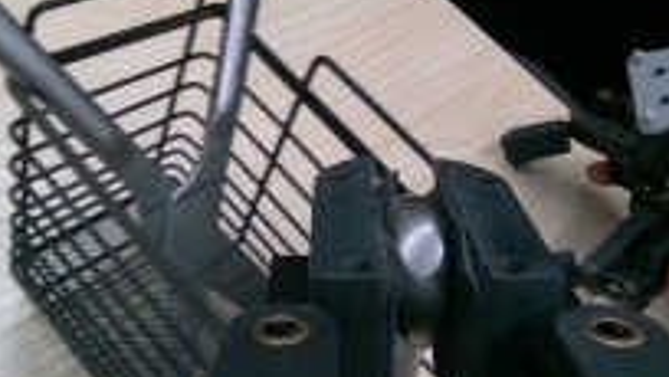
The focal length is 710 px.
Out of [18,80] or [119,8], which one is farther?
[119,8]

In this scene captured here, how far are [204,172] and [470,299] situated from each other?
0.166 metres

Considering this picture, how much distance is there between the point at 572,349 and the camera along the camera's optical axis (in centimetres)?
6.8

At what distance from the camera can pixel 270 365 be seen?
66 millimetres

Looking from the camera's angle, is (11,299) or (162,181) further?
(11,299)

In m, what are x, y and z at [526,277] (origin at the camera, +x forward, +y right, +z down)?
(0.078, 0.021, 0.010)

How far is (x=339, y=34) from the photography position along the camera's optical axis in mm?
462

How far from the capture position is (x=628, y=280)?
13.59 inches

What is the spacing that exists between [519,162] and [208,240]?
0.253 meters

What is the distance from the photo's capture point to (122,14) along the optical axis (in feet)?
1.343

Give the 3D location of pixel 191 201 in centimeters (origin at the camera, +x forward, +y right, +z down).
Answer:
(23.5, -4.7, 0.4)

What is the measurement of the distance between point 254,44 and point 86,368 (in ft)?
0.485

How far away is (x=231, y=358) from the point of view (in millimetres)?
67

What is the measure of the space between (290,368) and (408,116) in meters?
0.381

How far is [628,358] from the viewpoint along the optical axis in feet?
0.218

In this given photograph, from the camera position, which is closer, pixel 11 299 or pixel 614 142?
pixel 11 299

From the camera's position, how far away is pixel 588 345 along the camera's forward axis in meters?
0.068

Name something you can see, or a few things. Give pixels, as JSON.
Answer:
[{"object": "black wire basket", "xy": [93, 224]}]
